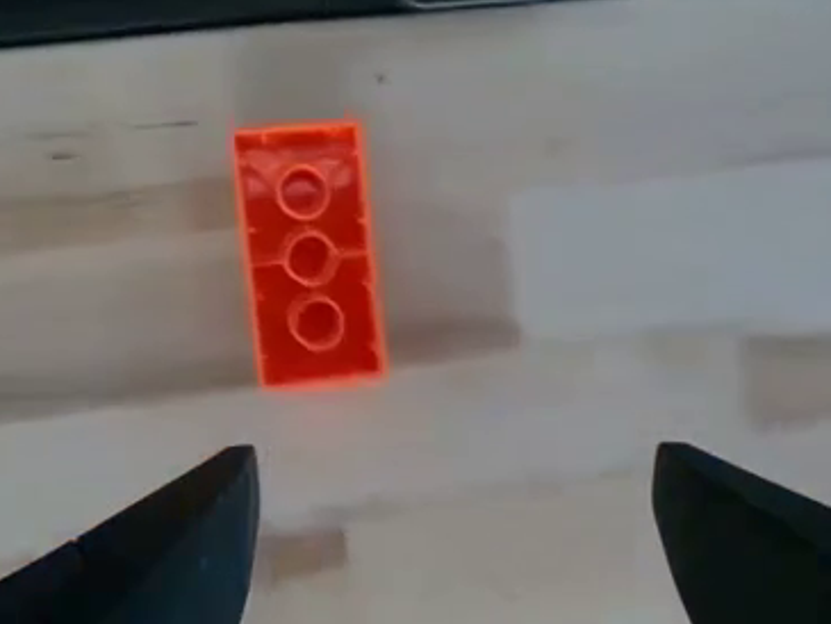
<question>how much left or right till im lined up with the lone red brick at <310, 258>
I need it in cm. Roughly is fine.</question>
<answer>3 to the left</answer>
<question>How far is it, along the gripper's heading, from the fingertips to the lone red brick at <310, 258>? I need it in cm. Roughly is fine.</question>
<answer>8</answer>
